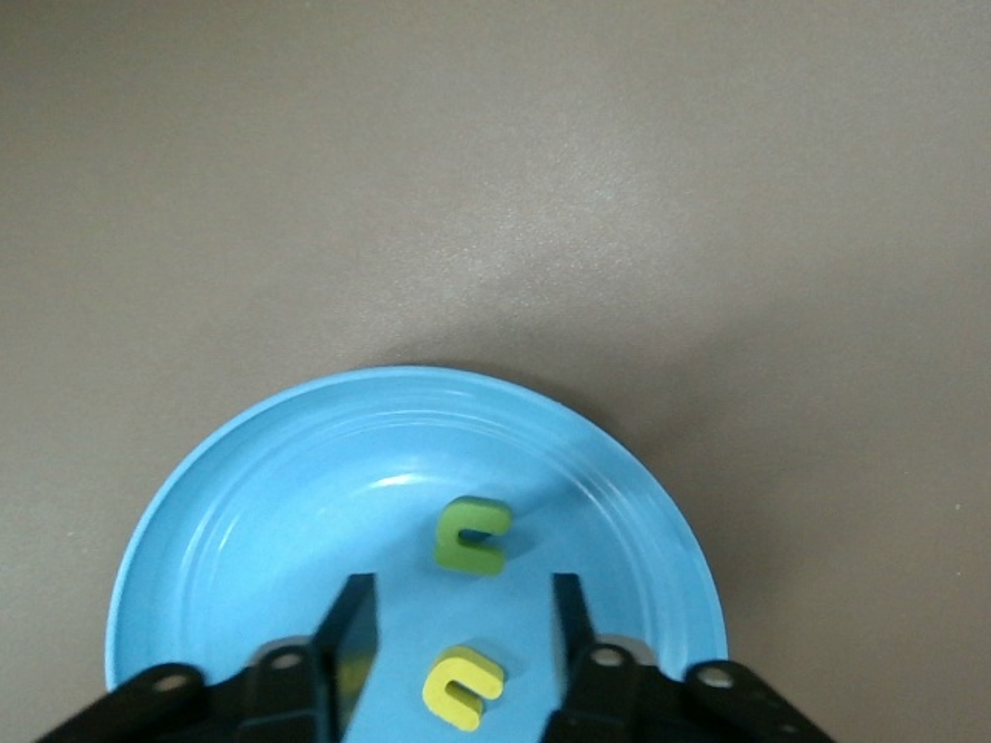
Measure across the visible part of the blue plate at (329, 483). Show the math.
True span ≈ 18.2 cm
Edge pixels: (126, 554), (702, 554)
Span in the image = 702 - 126 = 576 px
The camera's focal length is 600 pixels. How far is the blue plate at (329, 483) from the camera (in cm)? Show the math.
Distance from the camera = focal length × true span / span in the image = 600 × 18.2 / 576 = 19.0 cm
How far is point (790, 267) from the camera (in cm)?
19.9
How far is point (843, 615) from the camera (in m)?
0.21
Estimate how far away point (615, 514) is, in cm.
19.5
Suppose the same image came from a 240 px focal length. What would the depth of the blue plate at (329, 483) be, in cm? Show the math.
Distance from the camera = focal length × true span / span in the image = 240 × 18.2 / 576 = 7.6 cm
